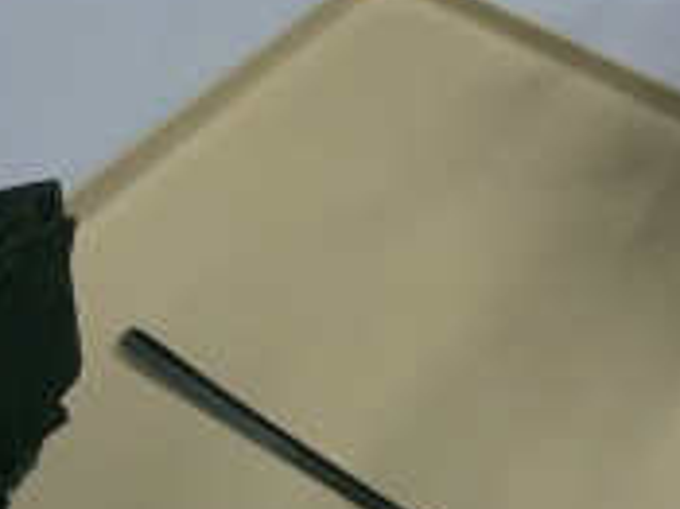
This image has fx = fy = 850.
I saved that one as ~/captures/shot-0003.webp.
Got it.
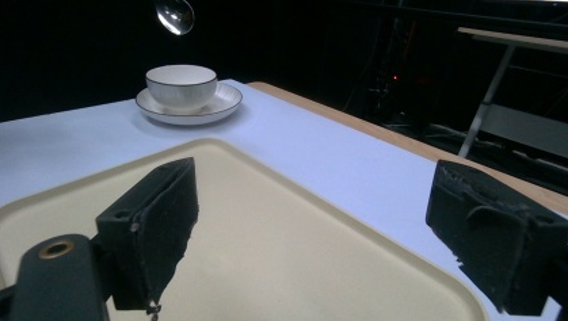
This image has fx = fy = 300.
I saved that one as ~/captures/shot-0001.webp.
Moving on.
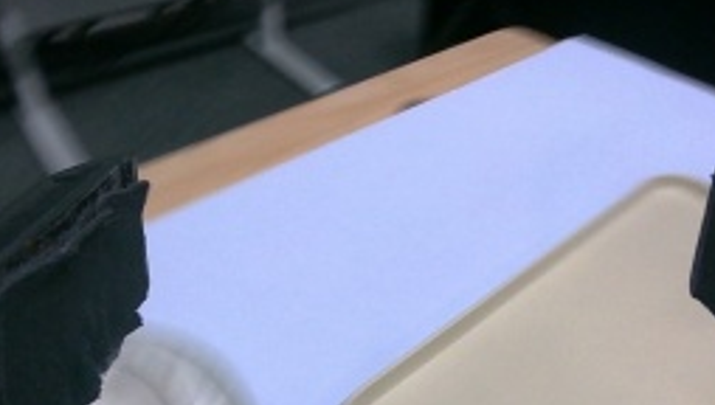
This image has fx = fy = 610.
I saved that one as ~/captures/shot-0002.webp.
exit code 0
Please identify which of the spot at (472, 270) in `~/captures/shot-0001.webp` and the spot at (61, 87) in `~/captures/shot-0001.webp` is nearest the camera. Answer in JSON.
{"result": "spot at (472, 270) in `~/captures/shot-0001.webp`"}
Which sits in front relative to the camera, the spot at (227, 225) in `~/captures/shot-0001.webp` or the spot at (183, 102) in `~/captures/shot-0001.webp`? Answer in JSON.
{"result": "spot at (227, 225) in `~/captures/shot-0001.webp`"}
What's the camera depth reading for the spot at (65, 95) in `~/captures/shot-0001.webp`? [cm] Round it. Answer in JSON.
{"result_cm": 61}
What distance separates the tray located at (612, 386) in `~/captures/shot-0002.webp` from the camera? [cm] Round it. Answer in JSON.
{"result_cm": 37}
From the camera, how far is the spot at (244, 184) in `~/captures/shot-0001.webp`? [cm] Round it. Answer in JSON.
{"result_cm": 36}
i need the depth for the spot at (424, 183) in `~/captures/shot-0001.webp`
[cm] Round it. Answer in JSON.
{"result_cm": 39}
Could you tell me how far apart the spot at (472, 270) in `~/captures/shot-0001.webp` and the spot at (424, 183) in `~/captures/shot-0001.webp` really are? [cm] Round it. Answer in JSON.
{"result_cm": 35}
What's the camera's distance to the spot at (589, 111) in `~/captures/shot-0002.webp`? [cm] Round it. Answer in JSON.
{"result_cm": 61}
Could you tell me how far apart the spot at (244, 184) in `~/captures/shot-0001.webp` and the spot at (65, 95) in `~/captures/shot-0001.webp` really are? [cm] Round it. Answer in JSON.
{"result_cm": 50}
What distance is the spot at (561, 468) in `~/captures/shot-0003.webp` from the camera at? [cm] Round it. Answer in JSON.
{"result_cm": 27}
